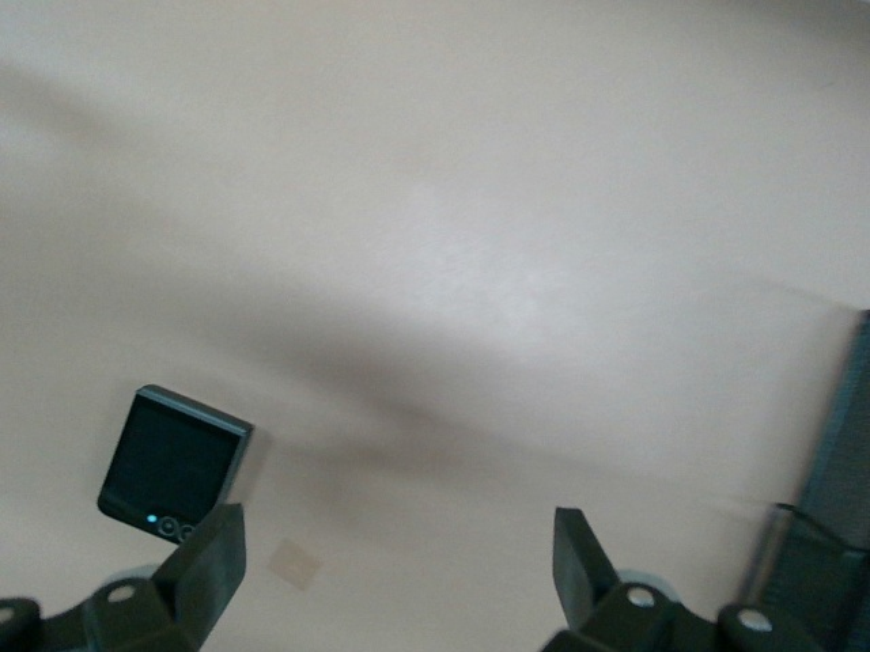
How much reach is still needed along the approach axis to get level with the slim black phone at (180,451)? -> About 160 mm along the axis.
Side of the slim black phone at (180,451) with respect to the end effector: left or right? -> Should be left.
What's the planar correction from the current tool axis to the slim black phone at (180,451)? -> Shift 148 mm to the left and 36 mm down.
